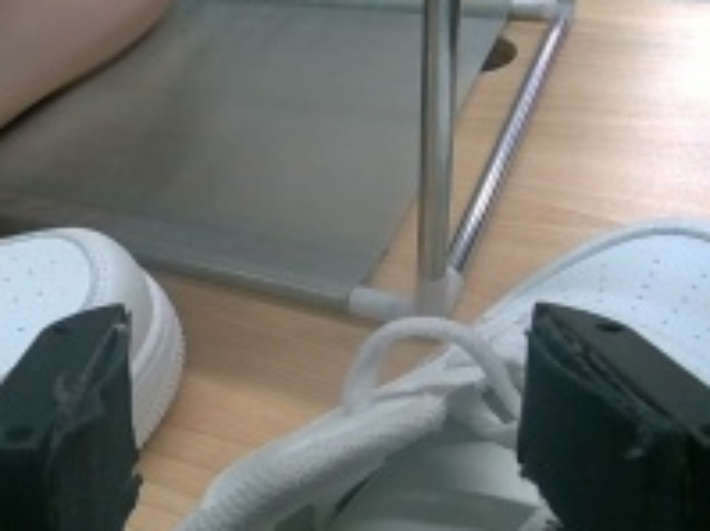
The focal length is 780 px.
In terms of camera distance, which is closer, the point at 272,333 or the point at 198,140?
the point at 272,333

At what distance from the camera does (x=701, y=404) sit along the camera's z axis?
0.255 ft

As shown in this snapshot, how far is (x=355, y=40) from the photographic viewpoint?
45.5cm

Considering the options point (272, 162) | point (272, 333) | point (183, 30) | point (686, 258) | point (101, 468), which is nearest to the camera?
point (101, 468)

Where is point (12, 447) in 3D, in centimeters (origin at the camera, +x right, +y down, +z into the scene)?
(-3.1, 1.7, 6.7)

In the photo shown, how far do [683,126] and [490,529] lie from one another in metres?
0.278

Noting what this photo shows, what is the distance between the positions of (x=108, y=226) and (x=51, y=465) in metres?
0.285

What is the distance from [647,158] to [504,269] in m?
0.098

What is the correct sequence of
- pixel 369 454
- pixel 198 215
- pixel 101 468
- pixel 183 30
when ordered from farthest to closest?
pixel 183 30
pixel 198 215
pixel 369 454
pixel 101 468

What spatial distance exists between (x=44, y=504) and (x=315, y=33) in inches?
16.94

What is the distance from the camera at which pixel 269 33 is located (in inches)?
18.59

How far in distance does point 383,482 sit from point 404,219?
0.179 metres

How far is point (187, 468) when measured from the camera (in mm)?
242

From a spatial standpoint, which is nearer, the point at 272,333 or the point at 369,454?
the point at 369,454

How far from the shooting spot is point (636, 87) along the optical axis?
0.403 m

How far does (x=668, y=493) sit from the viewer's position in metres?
0.072

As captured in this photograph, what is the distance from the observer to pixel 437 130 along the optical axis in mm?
227

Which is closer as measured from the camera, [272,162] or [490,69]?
[272,162]

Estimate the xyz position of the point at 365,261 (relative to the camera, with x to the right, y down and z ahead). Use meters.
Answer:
(0.003, -0.001, 0.309)

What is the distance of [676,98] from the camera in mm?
393

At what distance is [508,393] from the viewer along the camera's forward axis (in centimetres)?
14.2

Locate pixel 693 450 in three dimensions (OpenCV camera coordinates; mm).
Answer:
(30, 16, 71)

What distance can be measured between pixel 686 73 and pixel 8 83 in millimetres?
320
